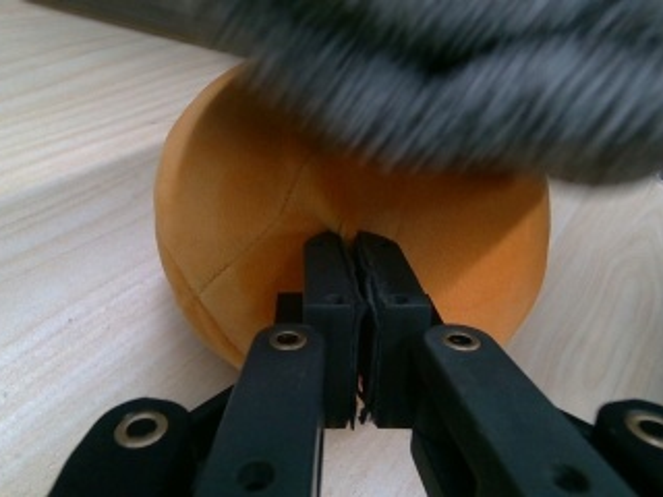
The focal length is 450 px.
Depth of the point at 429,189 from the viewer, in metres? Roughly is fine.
Roughly 0.11 metres from the viewpoint.

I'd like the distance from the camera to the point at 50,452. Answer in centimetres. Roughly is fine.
About 12 centimetres.

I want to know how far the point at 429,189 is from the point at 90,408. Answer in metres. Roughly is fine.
It comes to 0.12 metres.

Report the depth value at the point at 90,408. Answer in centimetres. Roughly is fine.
Somewhere near 13 centimetres.

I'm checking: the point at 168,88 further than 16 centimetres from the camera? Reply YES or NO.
YES

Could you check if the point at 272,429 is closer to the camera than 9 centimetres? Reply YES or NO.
YES

